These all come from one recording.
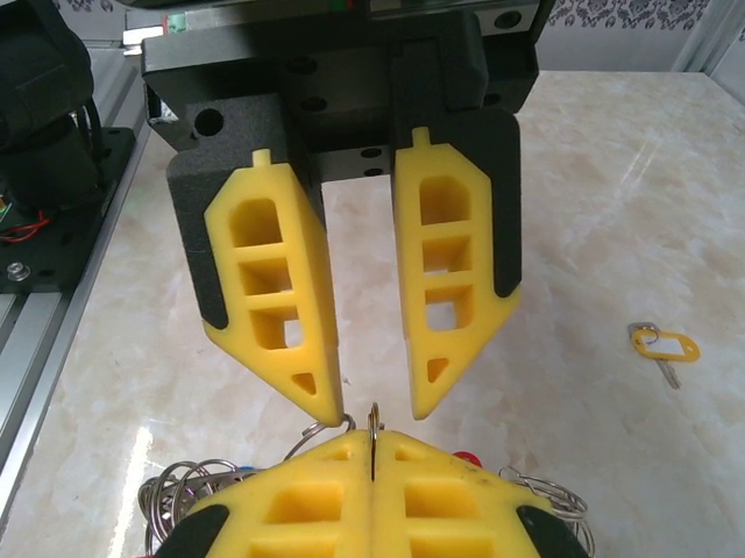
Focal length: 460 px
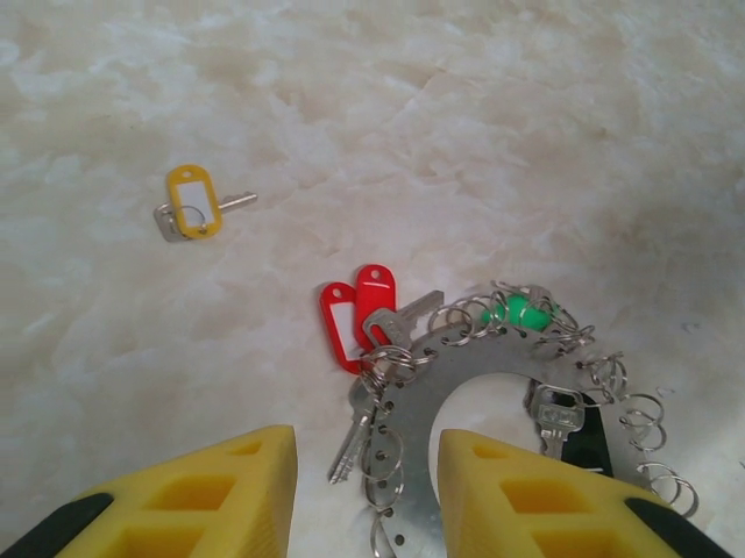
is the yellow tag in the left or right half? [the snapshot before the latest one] right
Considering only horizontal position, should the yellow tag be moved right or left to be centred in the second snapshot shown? right
